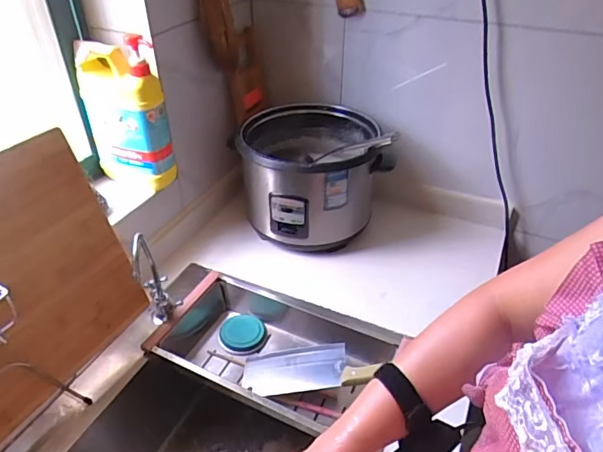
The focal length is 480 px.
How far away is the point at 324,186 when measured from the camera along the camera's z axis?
82.8 centimetres

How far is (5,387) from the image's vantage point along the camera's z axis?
579mm

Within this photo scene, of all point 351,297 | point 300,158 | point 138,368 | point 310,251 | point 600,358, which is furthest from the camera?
point 300,158

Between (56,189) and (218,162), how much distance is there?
0.581 meters

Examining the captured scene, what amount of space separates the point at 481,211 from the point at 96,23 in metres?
0.849

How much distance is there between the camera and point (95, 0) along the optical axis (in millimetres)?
780

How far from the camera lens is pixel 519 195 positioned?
0.957m

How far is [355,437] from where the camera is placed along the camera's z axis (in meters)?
0.436

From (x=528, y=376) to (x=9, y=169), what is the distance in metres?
0.583

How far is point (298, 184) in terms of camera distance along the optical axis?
822 mm

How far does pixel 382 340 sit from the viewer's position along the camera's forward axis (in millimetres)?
782

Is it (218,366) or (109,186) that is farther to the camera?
(109,186)

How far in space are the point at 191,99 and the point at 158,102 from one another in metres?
0.169

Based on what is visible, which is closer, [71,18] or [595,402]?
[595,402]

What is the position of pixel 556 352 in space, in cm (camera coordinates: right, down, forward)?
(14.1, 7.0, 26.3)

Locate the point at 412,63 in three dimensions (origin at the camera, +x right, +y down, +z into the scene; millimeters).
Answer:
(243, -355, 1040)

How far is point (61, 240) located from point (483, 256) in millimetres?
730

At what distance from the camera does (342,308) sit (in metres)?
0.825

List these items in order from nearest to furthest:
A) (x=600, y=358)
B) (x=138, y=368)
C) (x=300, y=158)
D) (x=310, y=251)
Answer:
1. (x=600, y=358)
2. (x=138, y=368)
3. (x=310, y=251)
4. (x=300, y=158)

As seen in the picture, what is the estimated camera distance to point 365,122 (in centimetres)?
94.8

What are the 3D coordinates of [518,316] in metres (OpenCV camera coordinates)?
(0.194, 0.081, 0.425)

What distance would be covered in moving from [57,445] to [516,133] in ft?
3.003

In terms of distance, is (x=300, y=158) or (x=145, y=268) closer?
(x=145, y=268)
